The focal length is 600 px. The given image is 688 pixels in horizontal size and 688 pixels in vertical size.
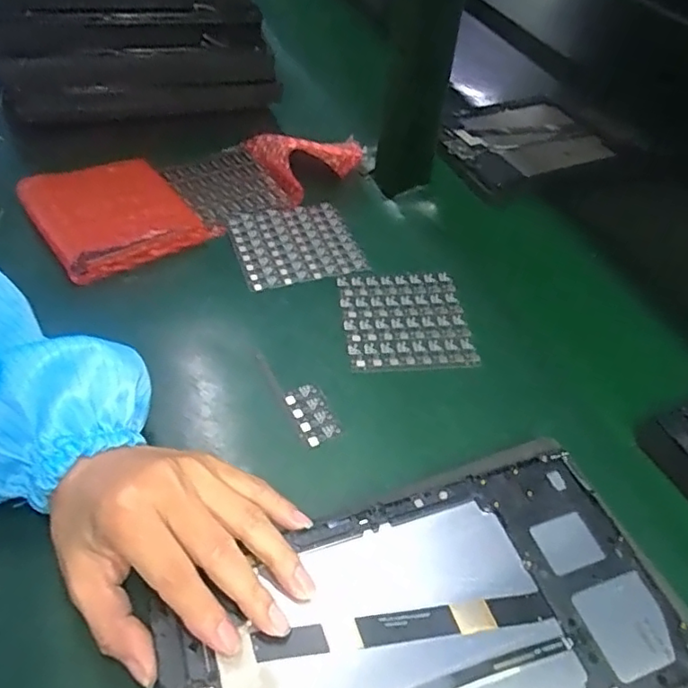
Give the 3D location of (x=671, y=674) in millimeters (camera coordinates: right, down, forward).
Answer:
(150, 151, 273)

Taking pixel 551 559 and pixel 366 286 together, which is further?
pixel 366 286

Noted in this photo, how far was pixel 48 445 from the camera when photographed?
1.010ft

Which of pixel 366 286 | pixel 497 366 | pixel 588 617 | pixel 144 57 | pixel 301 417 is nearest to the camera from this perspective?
pixel 588 617

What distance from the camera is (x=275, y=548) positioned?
0.937 feet

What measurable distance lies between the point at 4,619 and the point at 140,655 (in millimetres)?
87

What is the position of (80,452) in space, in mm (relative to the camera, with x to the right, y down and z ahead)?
(-136, 56, 309)

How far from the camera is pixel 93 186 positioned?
510 mm

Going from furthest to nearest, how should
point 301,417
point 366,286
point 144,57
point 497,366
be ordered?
point 144,57 > point 366,286 > point 497,366 > point 301,417

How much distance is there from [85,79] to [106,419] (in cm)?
36.9

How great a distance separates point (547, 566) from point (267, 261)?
313mm

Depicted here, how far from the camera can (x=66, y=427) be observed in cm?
31.7

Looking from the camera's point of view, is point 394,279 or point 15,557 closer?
point 15,557

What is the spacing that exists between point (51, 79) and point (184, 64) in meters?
0.118

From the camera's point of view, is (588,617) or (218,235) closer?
(588,617)

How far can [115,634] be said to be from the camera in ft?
0.866

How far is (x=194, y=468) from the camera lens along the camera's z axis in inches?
11.65

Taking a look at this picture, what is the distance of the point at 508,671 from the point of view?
0.874 ft

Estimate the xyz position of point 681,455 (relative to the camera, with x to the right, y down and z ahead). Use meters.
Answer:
(0.211, 0.070, 0.373)

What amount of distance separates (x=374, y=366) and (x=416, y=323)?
5.4cm

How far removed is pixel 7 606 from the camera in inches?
11.80

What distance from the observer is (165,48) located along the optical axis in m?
0.554

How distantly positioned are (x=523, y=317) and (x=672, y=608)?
0.762ft
